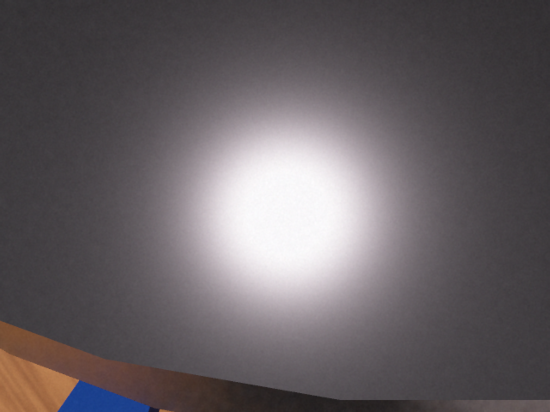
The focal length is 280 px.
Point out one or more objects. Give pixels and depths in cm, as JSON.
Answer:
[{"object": "can", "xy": [279, 202], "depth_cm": 0.6}]

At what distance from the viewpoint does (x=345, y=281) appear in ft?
0.019

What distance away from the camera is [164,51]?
0.020ft

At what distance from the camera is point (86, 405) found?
0.070 meters

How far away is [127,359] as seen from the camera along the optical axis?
0.006 metres

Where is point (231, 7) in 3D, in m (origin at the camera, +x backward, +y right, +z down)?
(-0.006, -0.001, -0.004)

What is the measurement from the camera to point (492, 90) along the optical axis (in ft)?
0.018

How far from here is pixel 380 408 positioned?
6mm

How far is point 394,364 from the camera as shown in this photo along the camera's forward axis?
6mm

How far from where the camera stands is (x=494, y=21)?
0.018 feet

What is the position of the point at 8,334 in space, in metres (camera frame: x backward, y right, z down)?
(-0.007, -0.007, 0.003)
